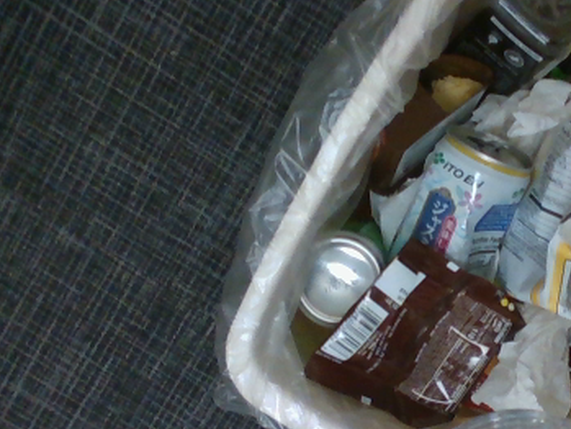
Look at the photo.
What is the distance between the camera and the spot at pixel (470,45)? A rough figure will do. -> Around 557 mm.
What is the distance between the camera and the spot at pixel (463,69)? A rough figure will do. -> Around 573 mm.
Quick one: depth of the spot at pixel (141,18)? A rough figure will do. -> Around 878 mm.
